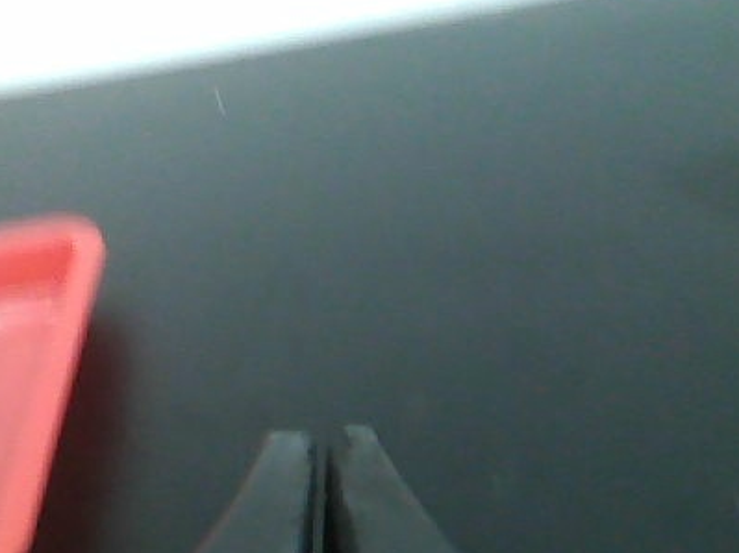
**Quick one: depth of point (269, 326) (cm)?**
44 centimetres

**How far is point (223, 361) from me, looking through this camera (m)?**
0.42 metres

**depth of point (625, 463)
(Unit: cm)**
34 centimetres

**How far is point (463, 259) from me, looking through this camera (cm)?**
47 centimetres

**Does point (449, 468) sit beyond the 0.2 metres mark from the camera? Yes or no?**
yes

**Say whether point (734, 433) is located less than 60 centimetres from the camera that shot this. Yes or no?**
yes

